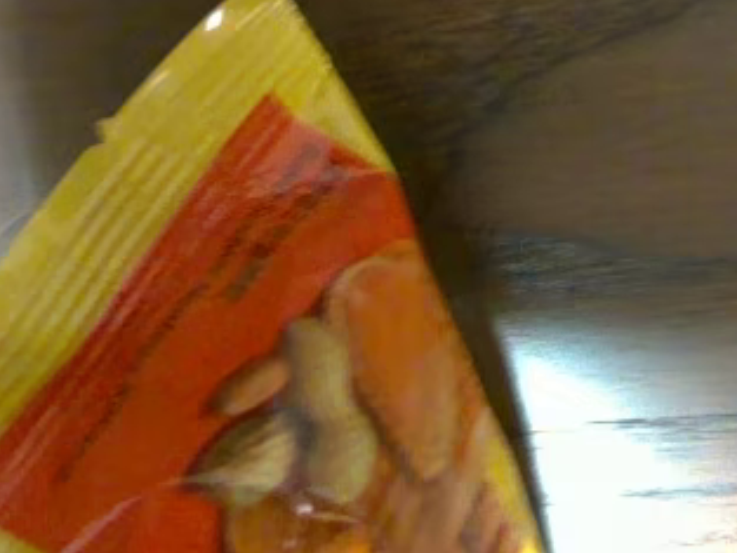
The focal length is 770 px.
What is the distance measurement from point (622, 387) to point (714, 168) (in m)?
0.030

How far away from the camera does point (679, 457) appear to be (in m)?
0.099

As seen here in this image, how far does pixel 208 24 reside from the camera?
0.074m

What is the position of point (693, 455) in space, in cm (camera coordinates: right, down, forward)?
(4.3, 2.3, 9.9)

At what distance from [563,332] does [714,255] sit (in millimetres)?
20

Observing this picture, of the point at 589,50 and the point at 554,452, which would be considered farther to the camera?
the point at 554,452

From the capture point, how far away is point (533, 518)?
10.5 cm

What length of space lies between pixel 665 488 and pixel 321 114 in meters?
0.068

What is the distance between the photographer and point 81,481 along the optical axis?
0.207ft

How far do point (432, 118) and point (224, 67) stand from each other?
0.023 m

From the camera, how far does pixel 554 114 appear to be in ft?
0.268

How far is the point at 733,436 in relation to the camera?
0.097 meters

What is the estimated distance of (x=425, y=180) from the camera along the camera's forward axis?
86 mm

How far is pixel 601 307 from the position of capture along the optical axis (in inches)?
3.59

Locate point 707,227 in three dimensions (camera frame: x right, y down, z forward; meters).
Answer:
(0.039, -0.006, 0.085)

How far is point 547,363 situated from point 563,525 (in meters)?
0.026

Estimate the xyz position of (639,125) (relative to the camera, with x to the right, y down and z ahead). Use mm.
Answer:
(30, -17, 81)

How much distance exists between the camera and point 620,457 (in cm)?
10.0

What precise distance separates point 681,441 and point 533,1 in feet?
0.195
